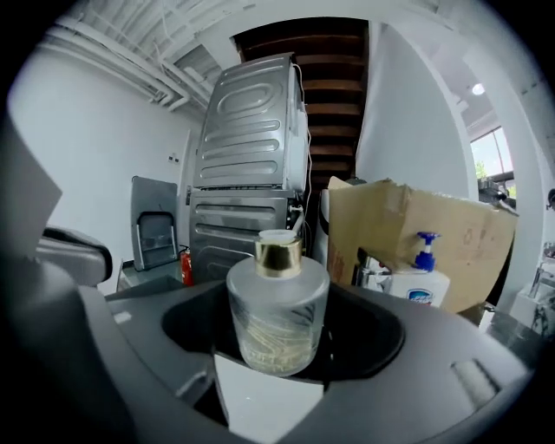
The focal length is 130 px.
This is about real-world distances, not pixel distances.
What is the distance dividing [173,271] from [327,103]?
281.9 cm

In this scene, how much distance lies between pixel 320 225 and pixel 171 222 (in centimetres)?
187.8

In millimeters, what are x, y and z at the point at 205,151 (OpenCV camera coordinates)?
(-363, -333, 547)

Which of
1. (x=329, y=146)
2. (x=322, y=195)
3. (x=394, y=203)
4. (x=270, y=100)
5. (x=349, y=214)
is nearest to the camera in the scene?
(x=394, y=203)

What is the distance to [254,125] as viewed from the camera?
0.483m

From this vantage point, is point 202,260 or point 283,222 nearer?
point 283,222

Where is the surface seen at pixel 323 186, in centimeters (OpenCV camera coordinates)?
(77.4, -57.0, 218.2)

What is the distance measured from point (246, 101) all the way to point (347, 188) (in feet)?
1.999

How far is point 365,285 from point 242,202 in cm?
47.5

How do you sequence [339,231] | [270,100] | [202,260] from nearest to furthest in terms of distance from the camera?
[339,231], [270,100], [202,260]

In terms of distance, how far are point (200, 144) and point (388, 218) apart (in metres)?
0.788

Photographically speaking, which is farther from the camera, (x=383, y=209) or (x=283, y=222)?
(x=283, y=222)

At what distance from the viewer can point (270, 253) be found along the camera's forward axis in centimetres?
6.7

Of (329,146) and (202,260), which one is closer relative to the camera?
(202,260)

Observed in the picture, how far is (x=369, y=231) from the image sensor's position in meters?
0.213

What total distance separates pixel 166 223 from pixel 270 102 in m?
1.841

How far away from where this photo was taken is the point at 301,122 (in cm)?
56.4

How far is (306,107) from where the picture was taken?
122.2 cm

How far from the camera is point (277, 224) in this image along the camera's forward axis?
480 mm

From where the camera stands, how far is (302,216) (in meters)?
0.551

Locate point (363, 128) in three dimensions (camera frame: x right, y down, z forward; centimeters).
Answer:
(100.8, -108.8, 122.0)

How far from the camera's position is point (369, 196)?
21.5cm

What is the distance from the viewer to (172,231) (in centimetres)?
150.5
